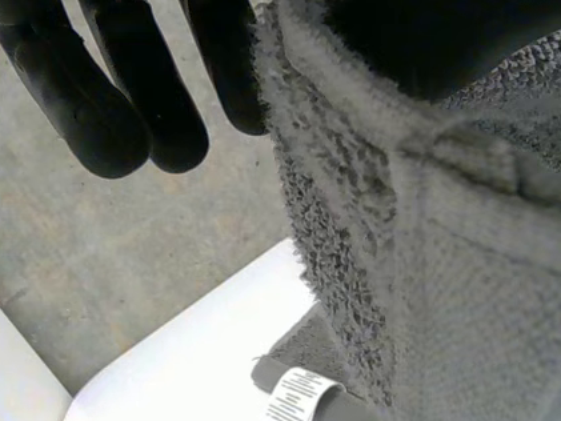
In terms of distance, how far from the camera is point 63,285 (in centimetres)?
64.0

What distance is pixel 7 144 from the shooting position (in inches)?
23.81

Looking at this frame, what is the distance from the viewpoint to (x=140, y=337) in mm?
666

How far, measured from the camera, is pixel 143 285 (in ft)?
2.157

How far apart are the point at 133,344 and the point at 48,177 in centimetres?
23.3

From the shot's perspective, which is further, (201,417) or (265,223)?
(265,223)

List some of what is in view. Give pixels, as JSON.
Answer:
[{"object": "towel", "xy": [460, 253]}, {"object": "white label", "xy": [299, 404]}]

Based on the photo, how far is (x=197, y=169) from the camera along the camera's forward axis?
648 millimetres

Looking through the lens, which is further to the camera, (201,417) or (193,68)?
(193,68)

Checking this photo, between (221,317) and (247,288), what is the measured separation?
4.9 cm

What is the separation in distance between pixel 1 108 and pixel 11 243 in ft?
0.531

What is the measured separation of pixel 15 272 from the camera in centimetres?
62.8

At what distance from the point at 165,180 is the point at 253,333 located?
242mm

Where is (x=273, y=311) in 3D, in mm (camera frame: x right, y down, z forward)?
(-7, 97, 514)

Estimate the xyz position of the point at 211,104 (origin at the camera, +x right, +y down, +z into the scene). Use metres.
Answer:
(-0.086, -0.132, 0.639)

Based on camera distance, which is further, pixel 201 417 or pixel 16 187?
pixel 16 187

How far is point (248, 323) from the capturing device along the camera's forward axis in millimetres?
525

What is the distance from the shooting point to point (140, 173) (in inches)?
25.06
